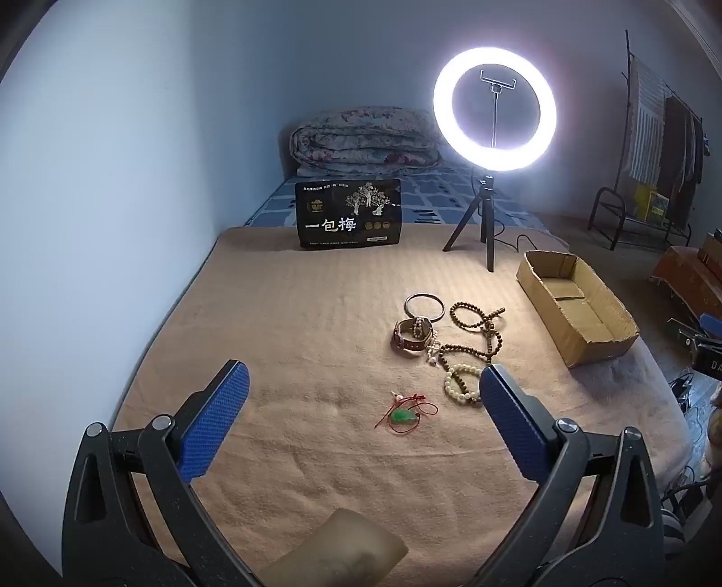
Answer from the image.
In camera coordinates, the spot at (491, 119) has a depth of 0.43 metres.
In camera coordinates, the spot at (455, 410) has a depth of 0.31 metres.
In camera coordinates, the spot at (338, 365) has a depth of 0.37 metres.
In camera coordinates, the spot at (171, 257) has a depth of 0.46 metres.
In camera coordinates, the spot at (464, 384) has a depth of 0.33 metres.
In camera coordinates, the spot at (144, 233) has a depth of 0.38 metres.
